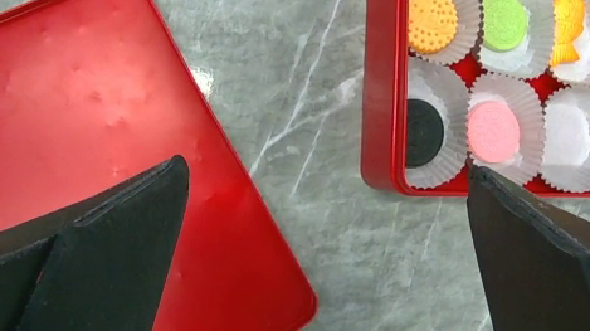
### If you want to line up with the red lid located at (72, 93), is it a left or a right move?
left

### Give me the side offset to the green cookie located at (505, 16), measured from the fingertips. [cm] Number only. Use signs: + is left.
-12.3

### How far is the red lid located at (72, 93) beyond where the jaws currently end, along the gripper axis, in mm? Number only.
109

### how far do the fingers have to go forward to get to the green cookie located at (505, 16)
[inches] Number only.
8.3

